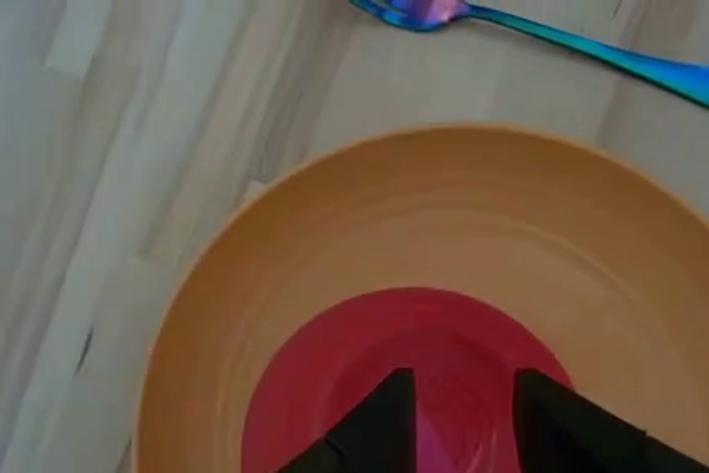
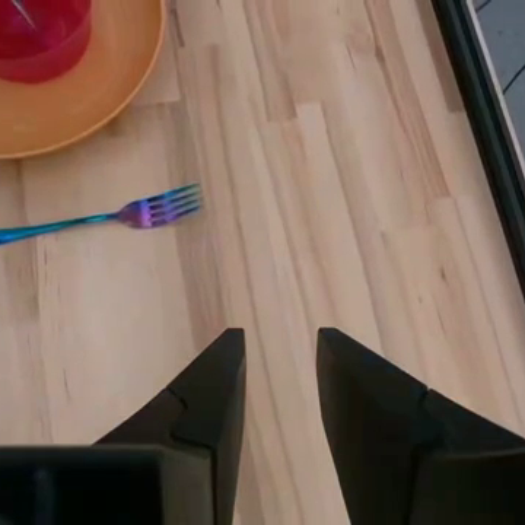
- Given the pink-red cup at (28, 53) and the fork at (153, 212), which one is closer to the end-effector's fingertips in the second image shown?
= fork
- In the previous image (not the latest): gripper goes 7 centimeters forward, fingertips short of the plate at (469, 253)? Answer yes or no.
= yes
